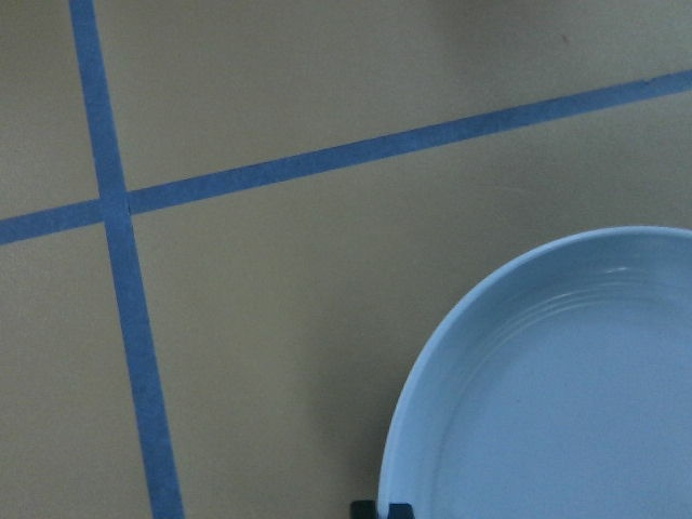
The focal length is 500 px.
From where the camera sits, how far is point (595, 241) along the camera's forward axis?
0.600 feet

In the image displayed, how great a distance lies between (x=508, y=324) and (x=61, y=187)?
179 mm

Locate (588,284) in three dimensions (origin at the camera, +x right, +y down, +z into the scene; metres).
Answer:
(0.092, 0.008, 0.190)

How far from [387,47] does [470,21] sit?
42 millimetres

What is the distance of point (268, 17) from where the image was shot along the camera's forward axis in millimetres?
223

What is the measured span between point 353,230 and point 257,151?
5.1cm

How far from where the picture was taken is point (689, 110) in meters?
0.226

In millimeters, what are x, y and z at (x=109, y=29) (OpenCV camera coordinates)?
(-102, -100, 216)

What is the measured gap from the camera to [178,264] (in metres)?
0.191

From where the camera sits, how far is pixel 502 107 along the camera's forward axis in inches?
8.64

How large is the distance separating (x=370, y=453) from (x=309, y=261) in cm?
7.4

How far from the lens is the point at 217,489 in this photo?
0.172m

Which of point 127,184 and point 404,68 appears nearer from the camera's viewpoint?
point 127,184

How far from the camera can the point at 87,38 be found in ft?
0.701

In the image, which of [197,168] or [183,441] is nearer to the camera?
[183,441]

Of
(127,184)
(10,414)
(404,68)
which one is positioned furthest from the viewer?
(404,68)

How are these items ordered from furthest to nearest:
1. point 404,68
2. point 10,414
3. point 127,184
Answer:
point 404,68, point 127,184, point 10,414

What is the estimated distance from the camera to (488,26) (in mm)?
230

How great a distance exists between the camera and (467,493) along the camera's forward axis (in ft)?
0.576

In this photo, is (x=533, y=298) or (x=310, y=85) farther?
(x=310, y=85)

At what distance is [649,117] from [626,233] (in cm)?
7.6

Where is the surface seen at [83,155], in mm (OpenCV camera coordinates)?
(-105, -43, 200)

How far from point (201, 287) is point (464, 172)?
0.116 meters
